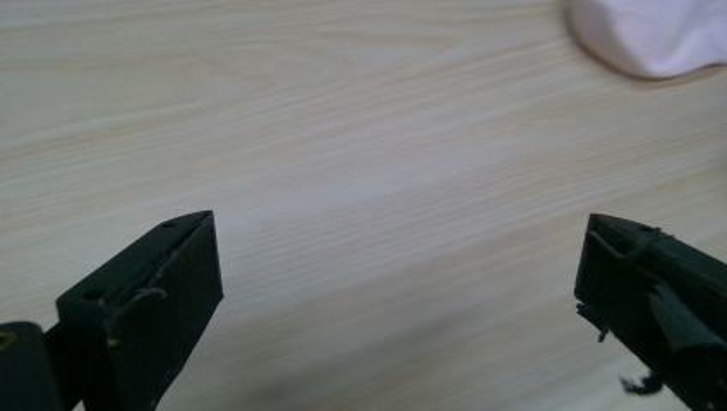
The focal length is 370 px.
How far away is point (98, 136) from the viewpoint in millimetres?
145

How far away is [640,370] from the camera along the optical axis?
0.127m

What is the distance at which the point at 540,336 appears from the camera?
128 mm

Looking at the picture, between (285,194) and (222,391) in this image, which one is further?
(285,194)

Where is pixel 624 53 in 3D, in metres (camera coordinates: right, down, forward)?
(0.135, -0.079, 0.191)

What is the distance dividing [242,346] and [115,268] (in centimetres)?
6.4

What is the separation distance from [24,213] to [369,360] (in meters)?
0.129

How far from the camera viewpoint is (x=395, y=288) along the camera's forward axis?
13.1 cm

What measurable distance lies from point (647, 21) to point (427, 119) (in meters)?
0.146

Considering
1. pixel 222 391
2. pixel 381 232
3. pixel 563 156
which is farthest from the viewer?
pixel 563 156

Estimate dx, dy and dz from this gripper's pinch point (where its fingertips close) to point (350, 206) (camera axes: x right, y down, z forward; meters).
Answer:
(-0.015, -0.007, 0.030)

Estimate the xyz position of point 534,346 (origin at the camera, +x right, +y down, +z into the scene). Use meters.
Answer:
(0.058, 0.048, 0.126)

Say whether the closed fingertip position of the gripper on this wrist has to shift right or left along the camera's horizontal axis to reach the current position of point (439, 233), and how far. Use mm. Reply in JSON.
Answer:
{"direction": "right", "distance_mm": 19}

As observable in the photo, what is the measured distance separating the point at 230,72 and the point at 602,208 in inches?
6.77

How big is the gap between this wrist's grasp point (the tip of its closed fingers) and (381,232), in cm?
2.7

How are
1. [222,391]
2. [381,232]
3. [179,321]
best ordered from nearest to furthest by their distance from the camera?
[179,321] < [222,391] < [381,232]

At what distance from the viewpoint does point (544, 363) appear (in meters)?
0.124

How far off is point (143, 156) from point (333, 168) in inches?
2.90

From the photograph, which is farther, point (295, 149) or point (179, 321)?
point (295, 149)

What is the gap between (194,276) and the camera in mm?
76

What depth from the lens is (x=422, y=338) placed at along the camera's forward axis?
0.124 metres

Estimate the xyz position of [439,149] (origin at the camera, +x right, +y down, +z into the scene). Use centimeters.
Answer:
(3.3, -2.4, 16.0)

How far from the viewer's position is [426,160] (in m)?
0.157

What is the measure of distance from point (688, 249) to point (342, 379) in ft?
0.309

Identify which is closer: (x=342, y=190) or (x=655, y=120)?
(x=342, y=190)

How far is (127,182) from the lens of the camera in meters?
0.138

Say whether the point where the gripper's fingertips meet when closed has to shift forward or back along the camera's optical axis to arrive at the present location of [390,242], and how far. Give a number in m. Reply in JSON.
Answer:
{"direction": "forward", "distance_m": 0.025}
